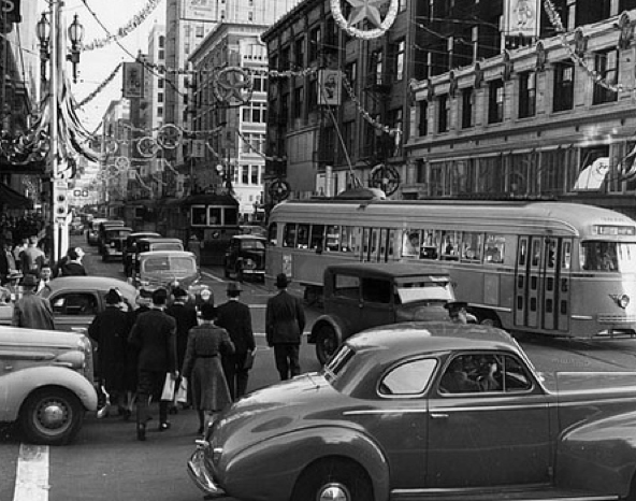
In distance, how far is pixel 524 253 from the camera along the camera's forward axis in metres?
19.7

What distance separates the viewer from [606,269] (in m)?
18.6

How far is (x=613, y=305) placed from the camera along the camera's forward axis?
18.6 meters

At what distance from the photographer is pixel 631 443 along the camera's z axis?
774cm

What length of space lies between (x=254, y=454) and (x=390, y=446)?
46.3 inches

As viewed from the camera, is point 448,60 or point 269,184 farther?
point 269,184

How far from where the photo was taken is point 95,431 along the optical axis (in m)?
11.1

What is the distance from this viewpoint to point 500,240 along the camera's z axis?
20.4 m

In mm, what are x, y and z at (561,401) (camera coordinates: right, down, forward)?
(2151, 1334, 7912)

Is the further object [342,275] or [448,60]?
[448,60]

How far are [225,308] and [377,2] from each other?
11.7 meters

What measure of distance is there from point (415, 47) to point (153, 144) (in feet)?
57.3

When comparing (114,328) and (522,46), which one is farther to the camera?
(522,46)

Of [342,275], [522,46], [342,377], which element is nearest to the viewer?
[342,377]

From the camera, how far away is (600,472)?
25.3 ft

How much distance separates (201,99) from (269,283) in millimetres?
39366

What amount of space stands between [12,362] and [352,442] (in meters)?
4.91

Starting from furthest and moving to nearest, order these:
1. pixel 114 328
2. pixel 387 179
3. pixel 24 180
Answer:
pixel 24 180 → pixel 387 179 → pixel 114 328

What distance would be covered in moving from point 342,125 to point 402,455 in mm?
52605

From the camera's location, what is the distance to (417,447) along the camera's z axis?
7630mm

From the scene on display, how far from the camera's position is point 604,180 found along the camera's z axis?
1351 inches

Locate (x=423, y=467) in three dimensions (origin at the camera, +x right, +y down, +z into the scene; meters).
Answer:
(0.91, 1.86, 7.66)

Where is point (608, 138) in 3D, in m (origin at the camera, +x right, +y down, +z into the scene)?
(11.00, -4.26, 33.69)
